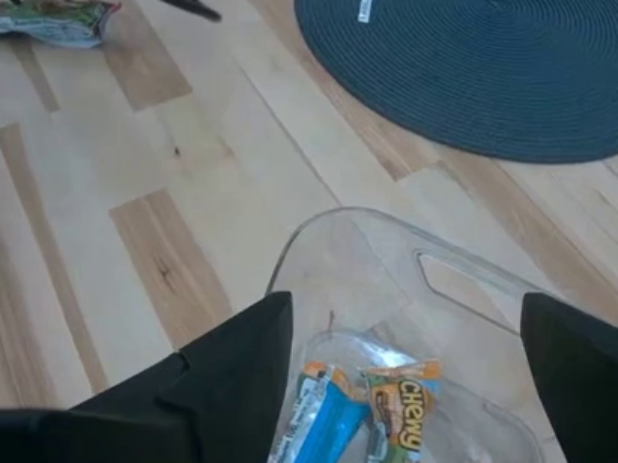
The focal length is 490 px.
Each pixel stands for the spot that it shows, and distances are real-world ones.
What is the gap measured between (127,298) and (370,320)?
0.14m

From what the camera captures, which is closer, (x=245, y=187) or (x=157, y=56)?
(x=245, y=187)

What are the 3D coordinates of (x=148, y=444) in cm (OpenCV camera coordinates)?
(-1.6, 2.1, 5.1)

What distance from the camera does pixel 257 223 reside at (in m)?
0.33

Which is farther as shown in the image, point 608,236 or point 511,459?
point 608,236

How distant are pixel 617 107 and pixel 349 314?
0.30 m

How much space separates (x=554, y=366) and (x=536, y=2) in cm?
48.8

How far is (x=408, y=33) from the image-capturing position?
431 millimetres

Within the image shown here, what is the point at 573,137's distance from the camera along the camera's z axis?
0.37 meters

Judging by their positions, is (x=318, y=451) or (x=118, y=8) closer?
(x=318, y=451)

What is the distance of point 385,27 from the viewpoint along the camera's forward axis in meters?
0.43

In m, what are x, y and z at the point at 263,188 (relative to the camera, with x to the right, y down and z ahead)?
(-0.030, -0.030, 0.344)

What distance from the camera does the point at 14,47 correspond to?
40.8 cm

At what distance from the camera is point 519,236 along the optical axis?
32.6 centimetres

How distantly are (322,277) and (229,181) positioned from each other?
0.10 m

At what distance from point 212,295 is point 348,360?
90 millimetres

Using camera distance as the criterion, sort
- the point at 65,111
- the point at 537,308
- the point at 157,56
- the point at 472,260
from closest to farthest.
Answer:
the point at 537,308 < the point at 472,260 < the point at 65,111 < the point at 157,56

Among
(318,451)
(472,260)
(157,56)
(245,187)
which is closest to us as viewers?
(318,451)

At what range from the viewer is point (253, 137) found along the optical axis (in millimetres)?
366

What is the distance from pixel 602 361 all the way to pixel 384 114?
32.8cm

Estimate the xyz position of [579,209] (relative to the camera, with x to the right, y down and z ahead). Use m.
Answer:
(0.199, -0.016, 0.339)

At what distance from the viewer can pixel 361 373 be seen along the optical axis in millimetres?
262

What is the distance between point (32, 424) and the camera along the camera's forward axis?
3.7 centimetres
